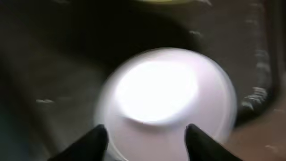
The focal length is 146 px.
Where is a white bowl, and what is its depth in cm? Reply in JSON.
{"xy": [156, 89], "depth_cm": 16.1}
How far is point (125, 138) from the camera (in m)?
0.166
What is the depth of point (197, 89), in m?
0.166
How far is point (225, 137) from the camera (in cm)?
19.6
